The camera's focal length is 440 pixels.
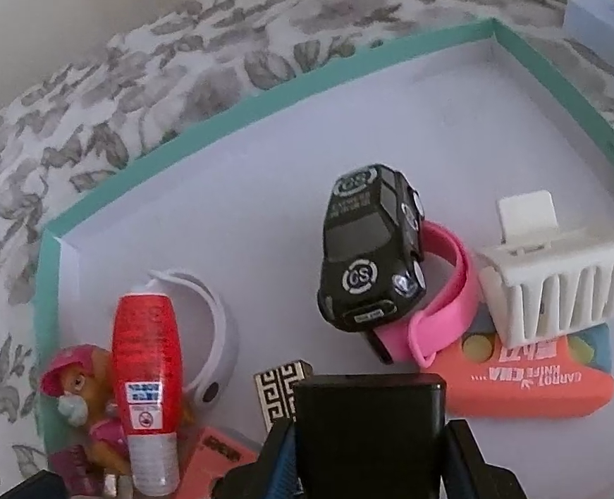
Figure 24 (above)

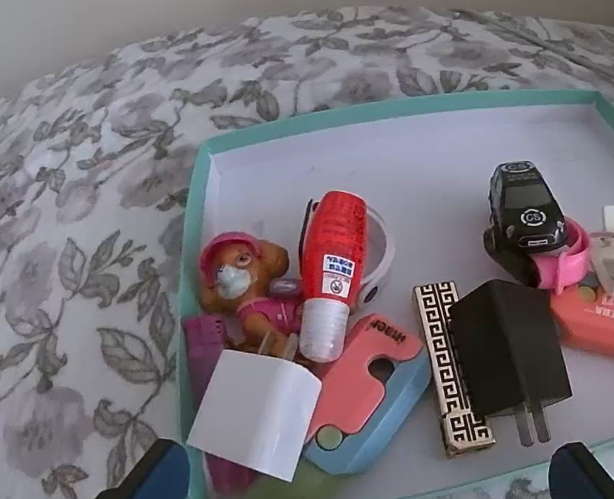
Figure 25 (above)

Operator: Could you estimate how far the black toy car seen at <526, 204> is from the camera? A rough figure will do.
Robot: 18 cm
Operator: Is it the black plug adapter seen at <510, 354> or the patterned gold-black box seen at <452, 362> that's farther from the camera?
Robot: the patterned gold-black box
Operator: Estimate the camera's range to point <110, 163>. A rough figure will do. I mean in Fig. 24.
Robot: 28 cm
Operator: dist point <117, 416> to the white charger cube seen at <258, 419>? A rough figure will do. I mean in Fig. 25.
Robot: 11 cm
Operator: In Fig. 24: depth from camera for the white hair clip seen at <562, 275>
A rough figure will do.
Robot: 11 cm
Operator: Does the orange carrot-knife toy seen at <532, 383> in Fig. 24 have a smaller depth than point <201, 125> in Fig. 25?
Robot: yes
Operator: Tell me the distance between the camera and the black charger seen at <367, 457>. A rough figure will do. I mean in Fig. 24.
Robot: 10 cm
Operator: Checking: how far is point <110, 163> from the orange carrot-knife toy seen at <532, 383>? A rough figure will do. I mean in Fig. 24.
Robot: 29 cm
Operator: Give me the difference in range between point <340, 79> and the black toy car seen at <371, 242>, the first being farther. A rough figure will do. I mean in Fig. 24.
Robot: 9 cm
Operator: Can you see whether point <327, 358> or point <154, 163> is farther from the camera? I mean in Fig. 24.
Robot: point <154, 163>
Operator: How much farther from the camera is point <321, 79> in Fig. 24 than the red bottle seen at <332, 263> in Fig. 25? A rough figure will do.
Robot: 4 cm
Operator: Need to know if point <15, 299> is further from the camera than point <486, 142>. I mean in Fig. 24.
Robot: yes
